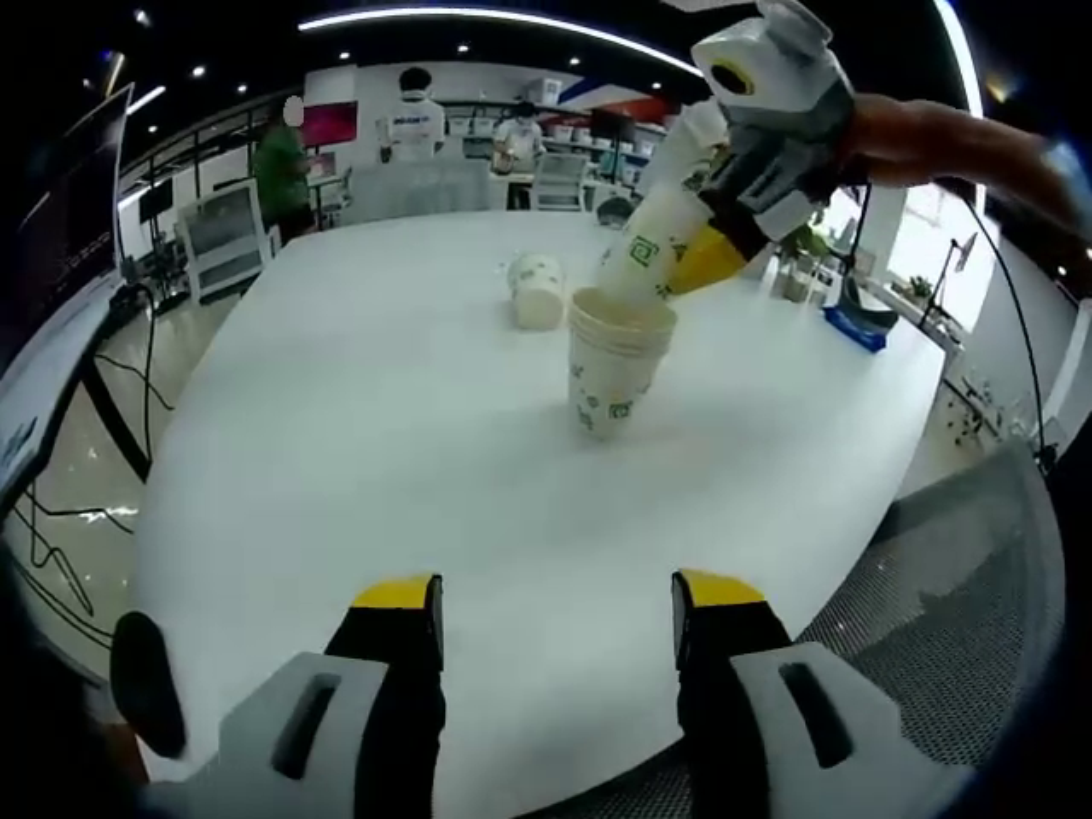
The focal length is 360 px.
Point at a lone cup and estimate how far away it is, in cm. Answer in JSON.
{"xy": [538, 289], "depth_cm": 37.0}
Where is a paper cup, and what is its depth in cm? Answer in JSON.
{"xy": [656, 241], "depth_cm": 19.2}
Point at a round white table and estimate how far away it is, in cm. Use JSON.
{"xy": [343, 427], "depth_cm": 26.4}
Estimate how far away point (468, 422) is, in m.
0.285
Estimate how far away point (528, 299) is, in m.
0.377
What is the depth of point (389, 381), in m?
0.315
